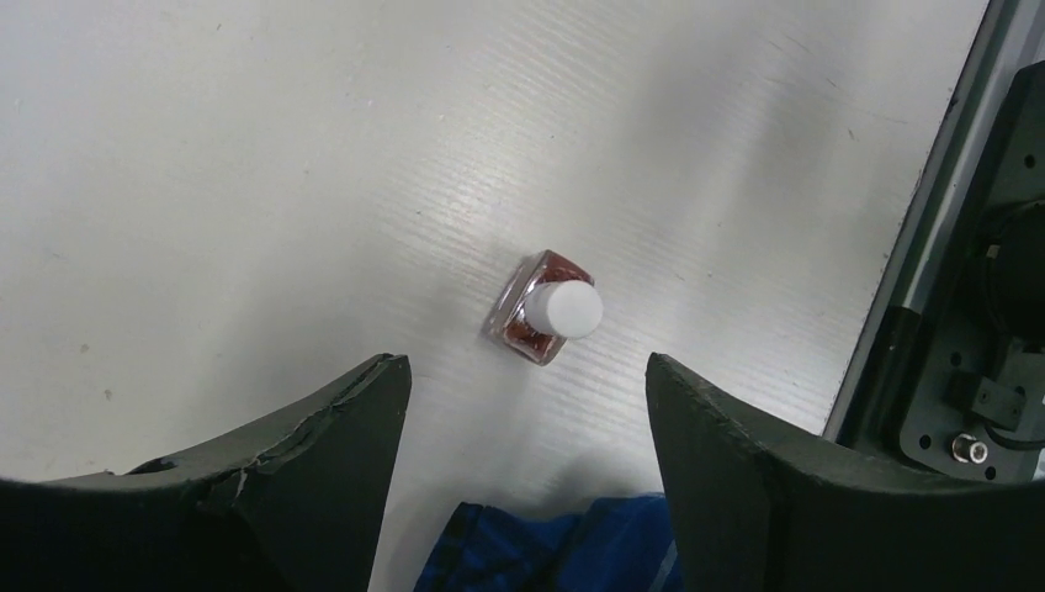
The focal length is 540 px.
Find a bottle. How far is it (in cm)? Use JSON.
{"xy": [546, 313], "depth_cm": 14.4}
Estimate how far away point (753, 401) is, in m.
0.225
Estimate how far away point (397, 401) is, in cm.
14.0
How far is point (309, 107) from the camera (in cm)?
18.9
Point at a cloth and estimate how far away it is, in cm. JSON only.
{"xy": [600, 549], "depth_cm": 17.6}
